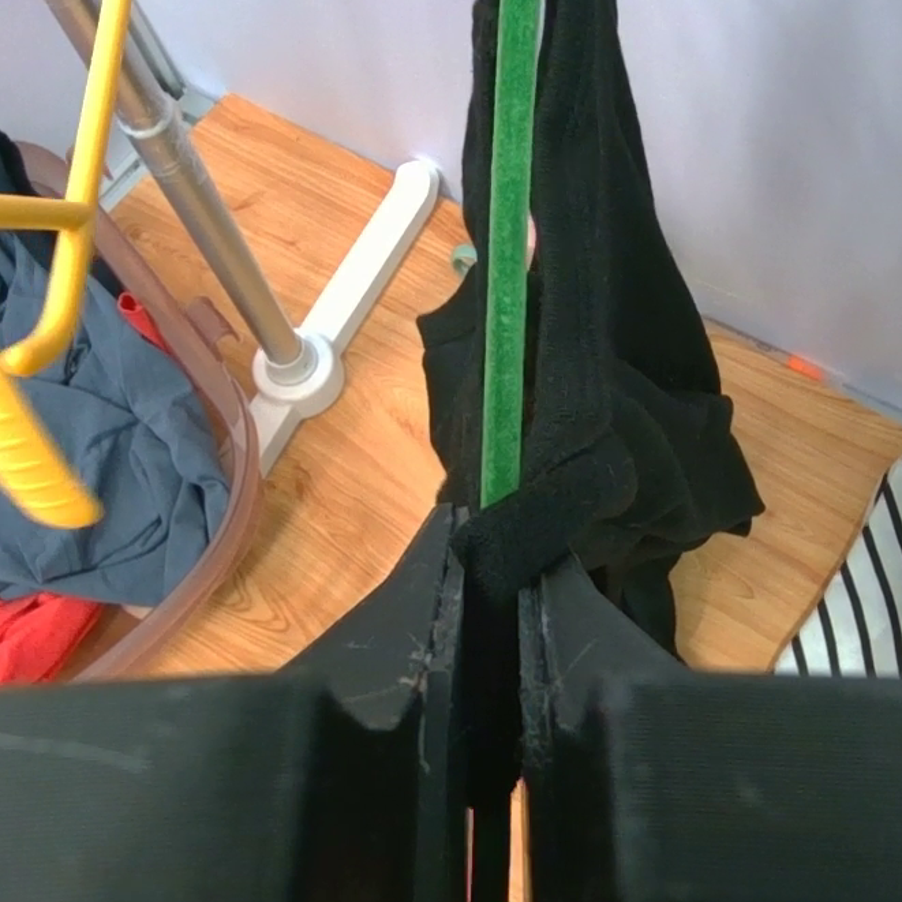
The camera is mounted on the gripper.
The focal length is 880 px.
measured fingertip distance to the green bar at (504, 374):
42 millimetres
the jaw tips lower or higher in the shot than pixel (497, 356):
lower
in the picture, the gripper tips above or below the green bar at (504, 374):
below
